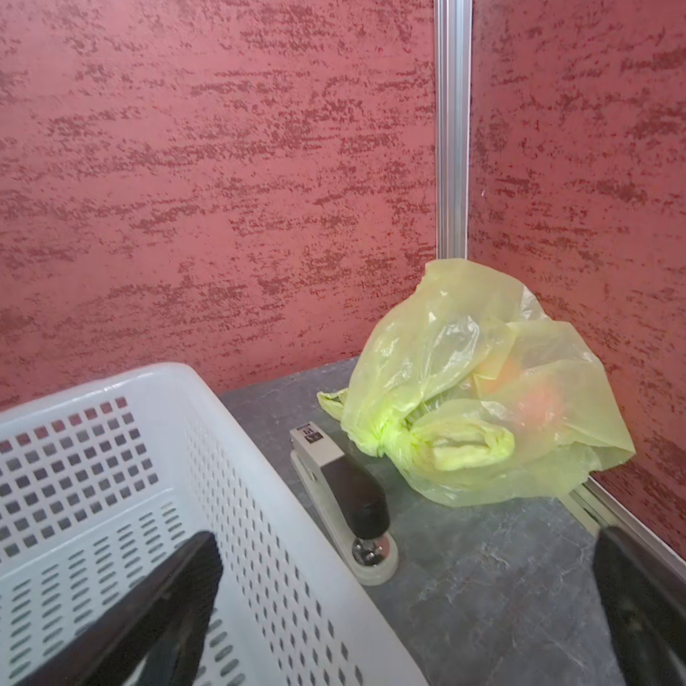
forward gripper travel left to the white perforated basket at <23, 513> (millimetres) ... 136
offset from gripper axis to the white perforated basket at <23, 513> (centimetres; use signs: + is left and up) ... (+28.1, -14.9)
